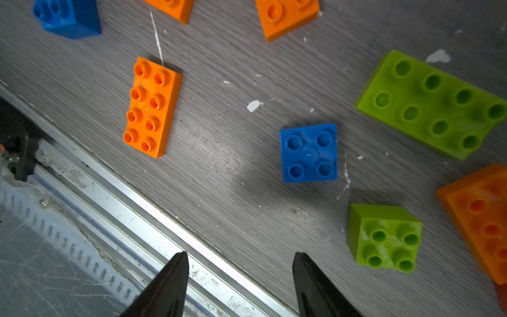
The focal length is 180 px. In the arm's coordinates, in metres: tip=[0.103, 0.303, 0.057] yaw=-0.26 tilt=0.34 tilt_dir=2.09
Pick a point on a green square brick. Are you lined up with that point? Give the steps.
Green square brick: pixel (385, 236)
Where the gripper would land: (262, 214)
Offset right in the picture ≈ 0.074 m
Offset up in the picture ≈ 0.009 m (measured parallel to the ground, though from here the point appears below the landing spot)
Picture right, in the arm's axes = (cos(yaw), sin(yaw)) = (cos(-0.26), sin(-0.26)) = (0.966, -0.257)
Picture up, in the arm's axes = (-sin(yaw), cos(yaw)) = (0.257, 0.966)
Move = offset right × picture right + offset up × picture up = 0.074 × (0.966, -0.257) + 0.009 × (0.257, 0.966) = (0.074, -0.010) m
Target = tip + move = (0.103, 0.303) + (0.074, -0.010) = (0.177, 0.293) m
Length of the move = √(0.074² + (-0.010)²) = 0.075 m
Lined up (within 0.02 m)? 0.075 ≥ 0.02, so no
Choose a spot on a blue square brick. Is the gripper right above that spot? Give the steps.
Blue square brick: pixel (308, 152)
Where the gripper would land: (262, 214)
Offset right in the picture ≈ 0.029 m
Offset up in the picture ≈ 0.051 m
Picture right, in the arm's axes = (cos(yaw), sin(yaw)) = (cos(-0.26), sin(-0.26)) = (0.966, -0.257)
Picture up, in the arm's axes = (-sin(yaw), cos(yaw)) = (0.257, 0.966)
Move = offset right × picture right + offset up × picture up = 0.029 × (0.966, -0.257) + 0.051 × (0.257, 0.966) = (0.041, 0.042) m
Target = tip + move = (0.103, 0.303) + (0.041, 0.042) = (0.144, 0.345) m
Length of the move = √(0.041² + 0.042²) = 0.059 m
Lined up (within 0.02 m)? 0.059 ≥ 0.02, so no
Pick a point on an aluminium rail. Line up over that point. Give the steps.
Aluminium rail: pixel (153, 208)
Where the gripper would land: (262, 214)
Offset right in the picture ≈ -0.100 m
Offset up in the picture ≈ -0.007 m (measured parallel to the ground, though from here the point appears above the landing spot)
Picture right, in the arm's axes = (cos(yaw), sin(yaw)) = (cos(-0.26), sin(-0.26)) = (0.966, -0.257)
Picture up, in the arm's axes = (-sin(yaw), cos(yaw)) = (0.257, 0.966)
Move = offset right × picture right + offset up × picture up = -0.100 × (0.966, -0.257) + (-0.007) × (0.257, 0.966) = (-0.098, 0.019) m
Target = tip + move = (0.103, 0.303) + (-0.098, 0.019) = (0.005, 0.322) m
Length of the move = √((-0.098)² + 0.019²) = 0.100 m
Lined up already (within 0.02 m)? 0.100 ≥ 0.02, so no
